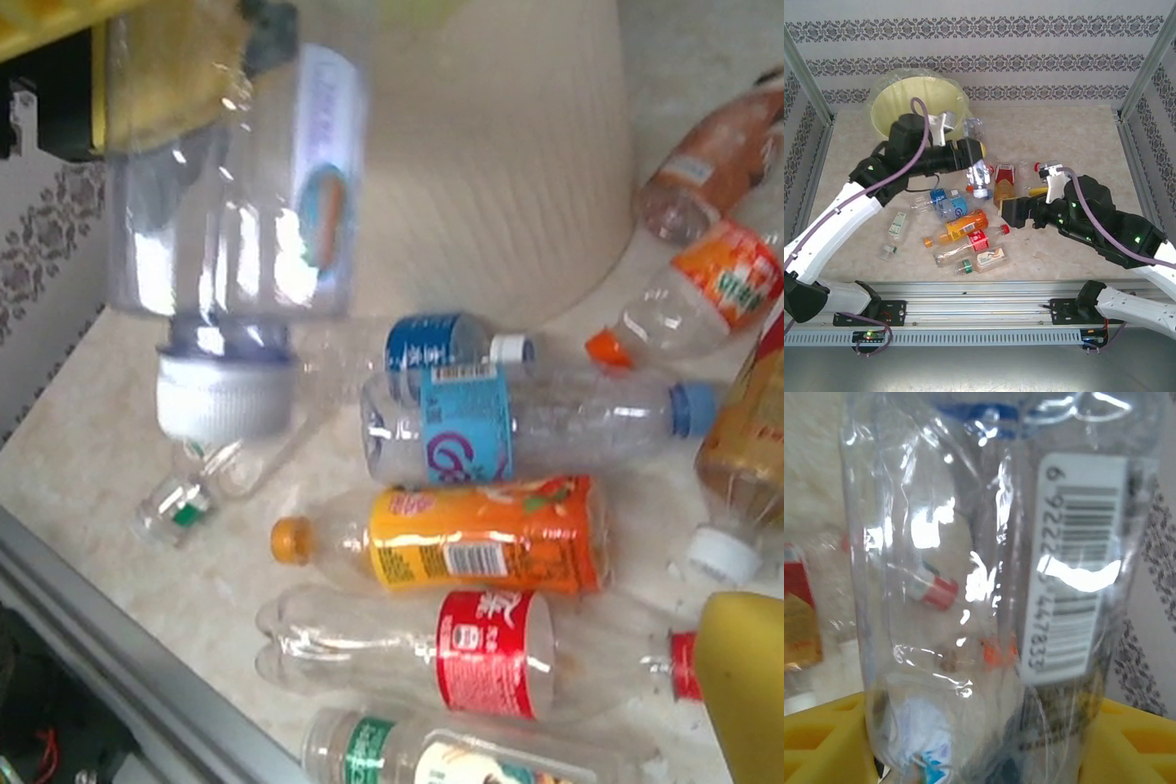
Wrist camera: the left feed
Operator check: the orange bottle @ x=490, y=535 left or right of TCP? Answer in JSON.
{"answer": "right"}
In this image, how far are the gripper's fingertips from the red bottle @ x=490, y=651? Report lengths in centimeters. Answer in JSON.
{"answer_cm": 27.4}
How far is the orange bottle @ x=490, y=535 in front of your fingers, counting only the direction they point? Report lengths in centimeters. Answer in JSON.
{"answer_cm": 22.4}
